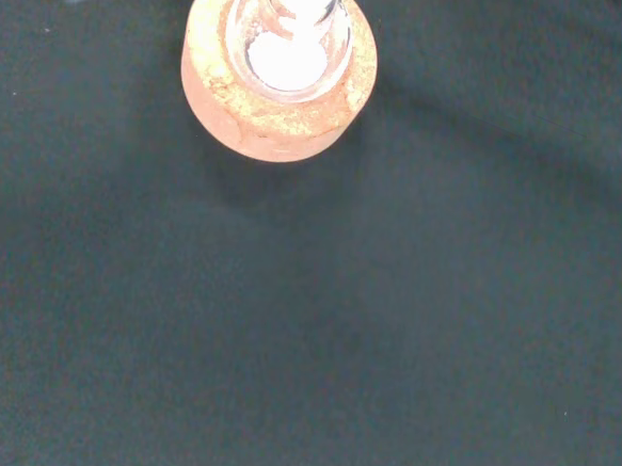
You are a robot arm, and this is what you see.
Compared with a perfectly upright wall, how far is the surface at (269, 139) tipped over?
approx. 4°
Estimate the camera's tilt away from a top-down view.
approx. 23°
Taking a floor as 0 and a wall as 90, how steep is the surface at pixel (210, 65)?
approx. 10°
